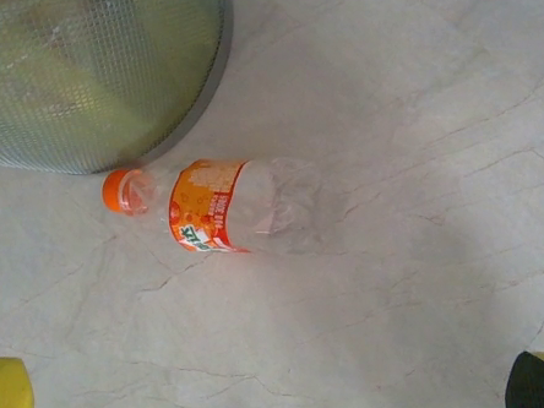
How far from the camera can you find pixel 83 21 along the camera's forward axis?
0.670 feet

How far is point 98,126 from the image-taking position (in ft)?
0.894

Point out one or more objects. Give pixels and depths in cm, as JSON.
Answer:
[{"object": "orange bottle", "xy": [227, 206], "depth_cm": 26.6}]

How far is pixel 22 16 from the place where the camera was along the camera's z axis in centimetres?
17.5

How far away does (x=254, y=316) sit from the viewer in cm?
31.6

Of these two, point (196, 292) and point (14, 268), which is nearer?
point (196, 292)

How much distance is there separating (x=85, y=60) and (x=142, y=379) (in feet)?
0.735

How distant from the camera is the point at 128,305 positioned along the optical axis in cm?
34.6

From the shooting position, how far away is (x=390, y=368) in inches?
11.32

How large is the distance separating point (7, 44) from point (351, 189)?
202 millimetres

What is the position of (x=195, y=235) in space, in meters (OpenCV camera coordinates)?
(-0.044, 0.018, 0.278)

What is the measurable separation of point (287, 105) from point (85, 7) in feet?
0.495

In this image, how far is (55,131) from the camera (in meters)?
0.251

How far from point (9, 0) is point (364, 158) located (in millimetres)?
208

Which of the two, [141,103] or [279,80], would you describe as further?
[279,80]

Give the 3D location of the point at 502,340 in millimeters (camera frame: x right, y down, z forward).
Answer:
(129, 76, 271)

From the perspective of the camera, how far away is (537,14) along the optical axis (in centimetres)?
27.9
